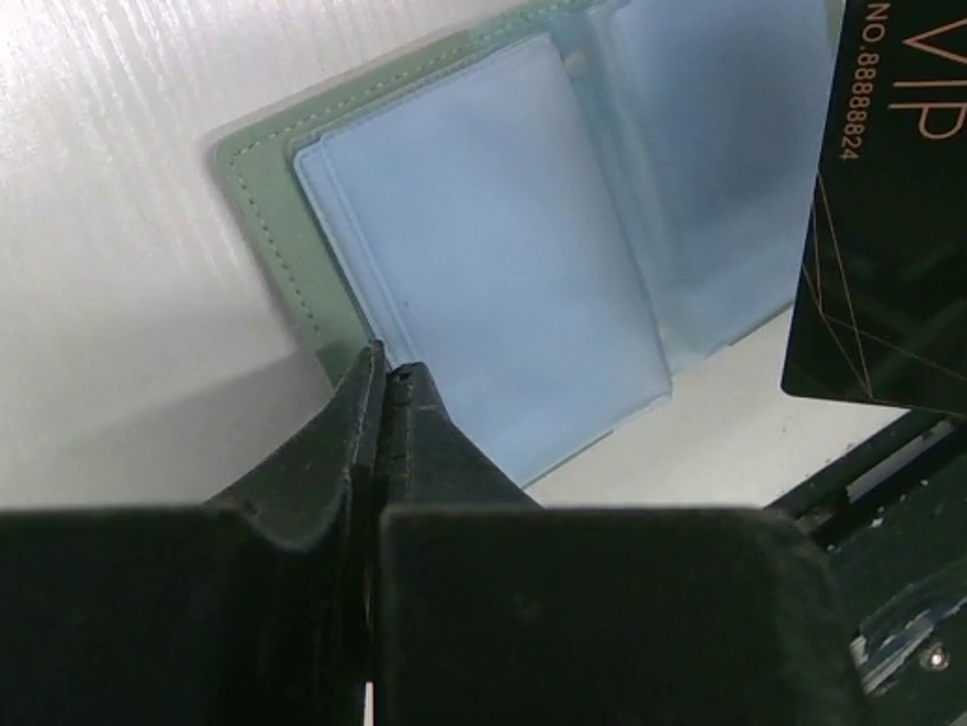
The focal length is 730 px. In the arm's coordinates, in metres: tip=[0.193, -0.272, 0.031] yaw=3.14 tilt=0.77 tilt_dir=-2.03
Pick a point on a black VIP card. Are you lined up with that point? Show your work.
Black VIP card: pixel (910, 295)
Where the gripper would land if lowered straight down: (373, 356)
Error right in the image ≈ 0.076 m
Error up in the image ≈ 0.020 m
Image right, in the arm's axes = (cos(yaw), sin(yaw)) = (cos(3.14), sin(3.14)) = (-1.000, 0.002)
Image up, in the arm's axes = (-sin(yaw), cos(yaw)) = (-0.002, -1.000)
Move = error right × image right + error up × image up = 0.076 × (-1.000, 0.002) + 0.020 × (-0.002, -1.000) = (-0.076, -0.020) m
Target = tip + move = (0.193, -0.272) + (-0.076, -0.020) = (0.117, -0.292) m
Distance to move = √((-0.076)² + (-0.020)²) = 0.079 m
Lined up (within 0.02 m)? 0.079 ≥ 0.02, so no
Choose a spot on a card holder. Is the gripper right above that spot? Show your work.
Card holder: pixel (553, 204)
Where the gripper would land if lowered straight down: (373, 356)
Error right in the image ≈ 0.040 m
Error up in the image ≈ 0.033 m
Image right, in the arm's axes = (cos(yaw), sin(yaw)) = (cos(3.14), sin(3.14)) = (-1.000, 0.002)
Image up, in the arm's axes = (-sin(yaw), cos(yaw)) = (-0.002, -1.000)
Move = error right × image right + error up × image up = 0.040 × (-1.000, 0.002) + 0.033 × (-0.002, -1.000) = (-0.040, -0.033) m
Target = tip + move = (0.193, -0.272) + (-0.040, -0.033) = (0.153, -0.305) m
Distance to move = √((-0.040)² + (-0.033)²) = 0.052 m
Lined up (within 0.02 m)? 0.052 ≥ 0.02, so no
